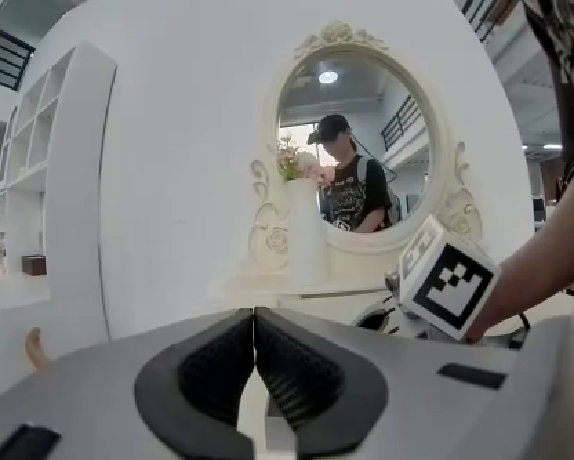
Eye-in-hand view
Work out how far the surface at (x=218, y=180) is from the camera's viewpoint. Measure in centimeters.
Answer:
Estimated at 58.1 cm.
Work out how far the surface at (x=207, y=253) is from the camera's viewpoint. Measure in centimeters.
Answer:
Estimated at 59.6 cm.
Work out how far the surface at (x=94, y=82) is from the camera's viewpoint. Measure in centimeters.
Answer:
Estimated at 55.9 cm.
